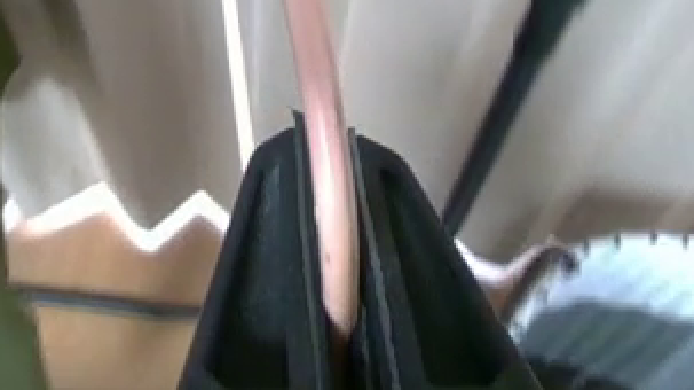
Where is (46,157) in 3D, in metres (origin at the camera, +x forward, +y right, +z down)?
(1.064, -0.445, -0.056)

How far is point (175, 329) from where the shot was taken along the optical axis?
1.054 metres

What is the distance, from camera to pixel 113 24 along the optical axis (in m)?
0.815

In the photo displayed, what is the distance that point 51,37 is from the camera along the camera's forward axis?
830mm

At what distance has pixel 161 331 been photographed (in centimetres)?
104.7

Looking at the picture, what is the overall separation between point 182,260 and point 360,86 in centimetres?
39.6

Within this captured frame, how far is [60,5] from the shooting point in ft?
2.572

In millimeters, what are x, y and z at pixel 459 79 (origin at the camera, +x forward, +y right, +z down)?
(905, 131, -138)

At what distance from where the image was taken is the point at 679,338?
34.22 inches

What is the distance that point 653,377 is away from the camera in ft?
3.036

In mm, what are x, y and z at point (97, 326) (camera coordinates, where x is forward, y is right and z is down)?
(1035, -357, 188)

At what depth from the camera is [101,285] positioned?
1.065 m

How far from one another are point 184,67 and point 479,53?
0.350 metres

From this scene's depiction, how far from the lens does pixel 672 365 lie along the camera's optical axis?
0.898 metres
